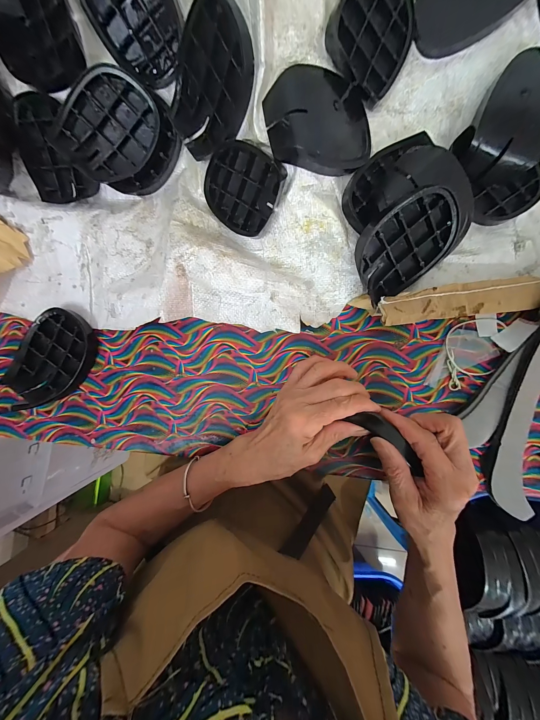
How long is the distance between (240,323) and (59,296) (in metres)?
0.261

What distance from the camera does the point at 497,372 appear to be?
0.302 metres

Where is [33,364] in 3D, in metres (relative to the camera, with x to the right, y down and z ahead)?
(-0.322, 0.006, 0.334)

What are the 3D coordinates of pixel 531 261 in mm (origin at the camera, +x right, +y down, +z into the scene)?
(327, -124, 307)

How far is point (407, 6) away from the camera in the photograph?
0.264m

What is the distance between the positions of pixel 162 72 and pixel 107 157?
0.117 meters

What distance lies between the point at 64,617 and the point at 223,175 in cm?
45.2

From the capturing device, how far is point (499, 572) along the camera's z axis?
331 millimetres

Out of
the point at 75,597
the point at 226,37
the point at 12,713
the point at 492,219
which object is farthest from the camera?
the point at 492,219

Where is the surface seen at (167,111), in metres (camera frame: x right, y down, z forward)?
(-0.124, -0.300, 0.297)

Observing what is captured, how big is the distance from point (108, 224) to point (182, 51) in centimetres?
20.4

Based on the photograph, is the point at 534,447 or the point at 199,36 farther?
the point at 534,447

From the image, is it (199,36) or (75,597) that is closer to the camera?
(75,597)

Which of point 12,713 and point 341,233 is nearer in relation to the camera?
point 12,713

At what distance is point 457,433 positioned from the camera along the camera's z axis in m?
0.209

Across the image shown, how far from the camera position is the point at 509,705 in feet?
1.393

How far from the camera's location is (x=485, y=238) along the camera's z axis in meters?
0.312

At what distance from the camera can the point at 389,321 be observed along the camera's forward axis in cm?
28.0

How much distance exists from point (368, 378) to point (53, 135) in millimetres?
474

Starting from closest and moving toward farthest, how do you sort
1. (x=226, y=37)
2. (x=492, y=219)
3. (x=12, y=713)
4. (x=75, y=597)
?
(x=12, y=713) → (x=75, y=597) → (x=226, y=37) → (x=492, y=219)

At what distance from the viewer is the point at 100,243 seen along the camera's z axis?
324 millimetres

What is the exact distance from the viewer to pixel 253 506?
13.90 inches

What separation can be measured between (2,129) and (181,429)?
43.4 cm
